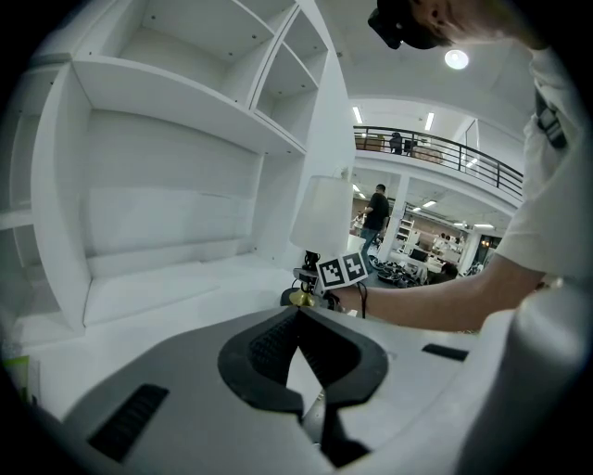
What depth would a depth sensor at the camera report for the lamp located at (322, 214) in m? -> 0.31
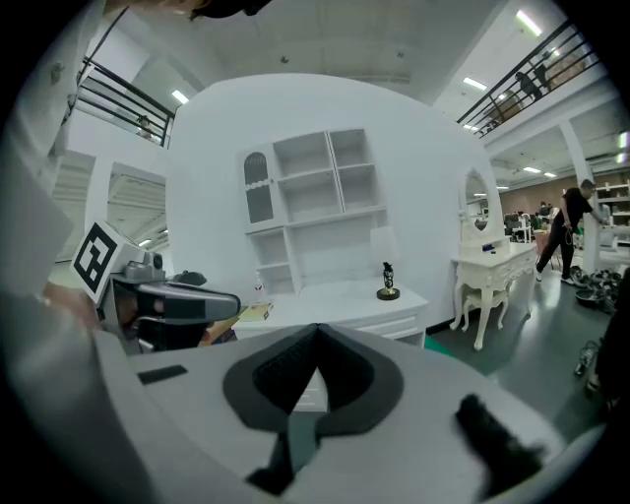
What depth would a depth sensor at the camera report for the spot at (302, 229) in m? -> 1.22
